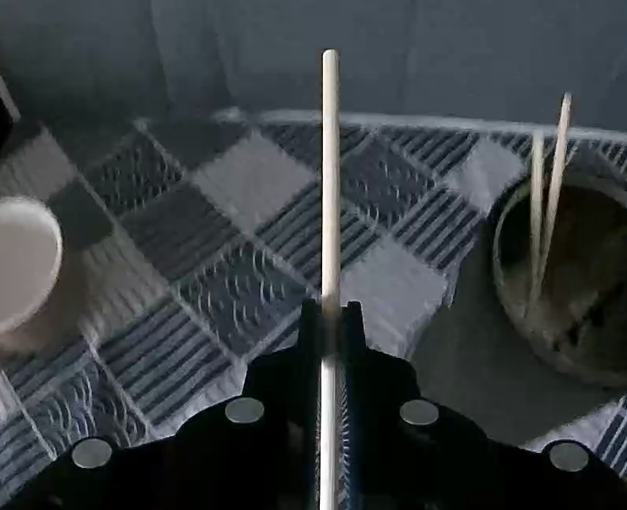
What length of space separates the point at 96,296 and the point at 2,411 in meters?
0.116

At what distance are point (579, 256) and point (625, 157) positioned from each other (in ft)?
0.915

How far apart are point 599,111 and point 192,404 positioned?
1.435ft

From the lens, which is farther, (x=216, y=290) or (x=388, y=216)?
(x=388, y=216)

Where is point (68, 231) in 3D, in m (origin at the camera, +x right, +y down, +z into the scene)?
(-0.202, -0.015, 0.366)

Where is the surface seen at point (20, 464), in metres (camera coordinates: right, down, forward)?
(-0.200, 0.151, 0.269)

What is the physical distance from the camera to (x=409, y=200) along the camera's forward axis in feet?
1.277

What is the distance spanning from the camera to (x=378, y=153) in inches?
16.27

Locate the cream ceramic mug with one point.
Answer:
(4,267)

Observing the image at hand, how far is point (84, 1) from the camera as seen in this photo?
319 millimetres

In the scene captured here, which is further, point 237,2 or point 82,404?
point 237,2

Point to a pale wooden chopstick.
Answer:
(328,235)

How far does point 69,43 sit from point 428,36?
305mm

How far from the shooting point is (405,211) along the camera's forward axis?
384mm

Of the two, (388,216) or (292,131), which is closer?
(388,216)

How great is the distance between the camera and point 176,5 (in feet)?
1.073

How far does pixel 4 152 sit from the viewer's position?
16.12 inches

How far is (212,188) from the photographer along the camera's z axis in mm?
392

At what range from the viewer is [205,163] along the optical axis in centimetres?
40.4

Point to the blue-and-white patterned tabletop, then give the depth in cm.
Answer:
(249, 188), 39.3 cm
